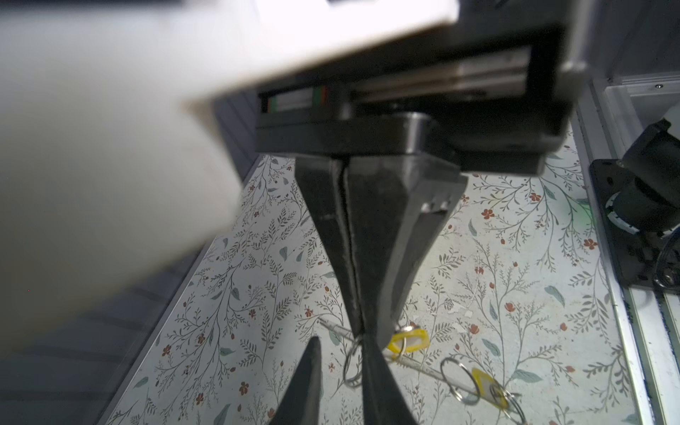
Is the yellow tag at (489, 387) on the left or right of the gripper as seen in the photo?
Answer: right
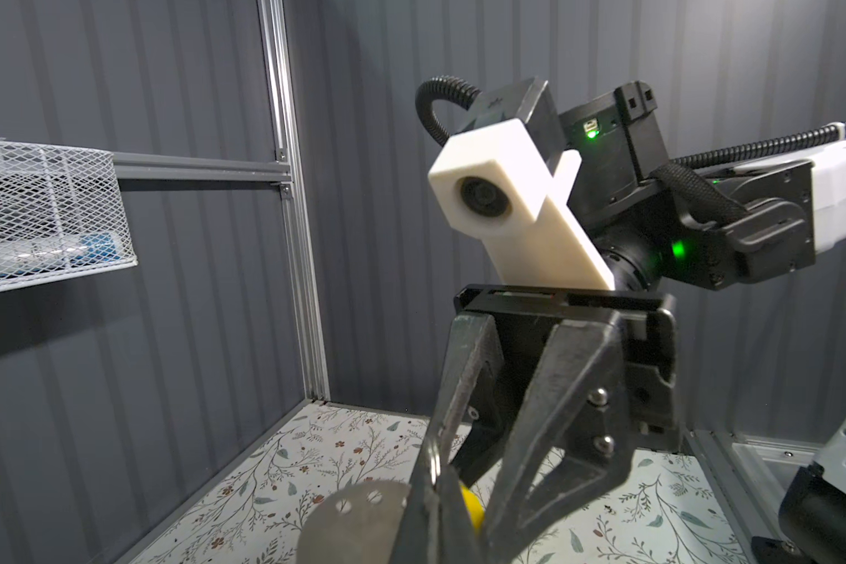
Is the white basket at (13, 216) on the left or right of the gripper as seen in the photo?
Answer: left
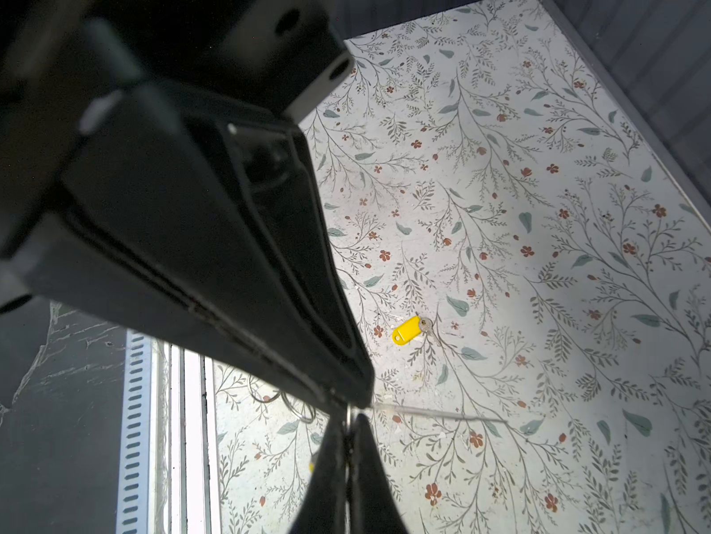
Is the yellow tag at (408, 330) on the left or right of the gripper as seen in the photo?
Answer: right
